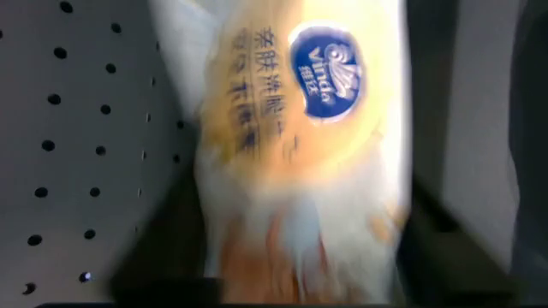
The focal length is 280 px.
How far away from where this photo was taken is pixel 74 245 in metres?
0.149

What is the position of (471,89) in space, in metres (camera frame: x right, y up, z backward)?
(0.130, 0.046, -0.180)

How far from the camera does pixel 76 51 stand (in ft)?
0.470

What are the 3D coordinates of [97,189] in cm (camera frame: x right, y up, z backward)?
(-9.9, -1.7, -15.7)

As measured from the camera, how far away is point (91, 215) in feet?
0.502

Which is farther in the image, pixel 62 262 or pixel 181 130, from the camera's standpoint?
pixel 181 130

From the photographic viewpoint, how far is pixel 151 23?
16.6 cm

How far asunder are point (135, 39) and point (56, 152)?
75mm

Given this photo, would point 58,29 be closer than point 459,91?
Yes

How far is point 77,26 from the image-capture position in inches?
5.62

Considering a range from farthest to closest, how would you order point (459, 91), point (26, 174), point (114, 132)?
point (459, 91) > point (114, 132) > point (26, 174)

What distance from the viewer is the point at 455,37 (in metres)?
0.180

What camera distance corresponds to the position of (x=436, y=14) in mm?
184

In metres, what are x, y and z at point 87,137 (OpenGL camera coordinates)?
(-0.099, 0.012, -0.149)

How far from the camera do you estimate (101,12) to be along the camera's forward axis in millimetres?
149

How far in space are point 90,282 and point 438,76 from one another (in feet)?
0.814

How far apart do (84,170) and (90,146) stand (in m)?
0.013

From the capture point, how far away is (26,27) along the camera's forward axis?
130 millimetres

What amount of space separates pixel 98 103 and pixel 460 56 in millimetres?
222

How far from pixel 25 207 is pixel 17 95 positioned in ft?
0.176

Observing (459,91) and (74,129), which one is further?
(459,91)

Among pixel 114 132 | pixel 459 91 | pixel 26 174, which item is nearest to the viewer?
pixel 26 174

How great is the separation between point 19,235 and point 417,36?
10.21 inches
